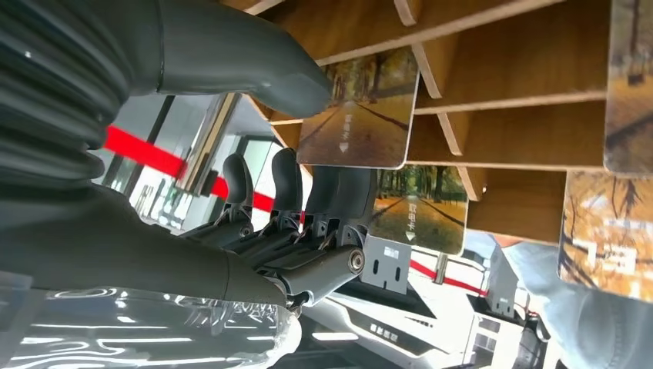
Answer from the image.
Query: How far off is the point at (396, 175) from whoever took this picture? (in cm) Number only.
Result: 23.4
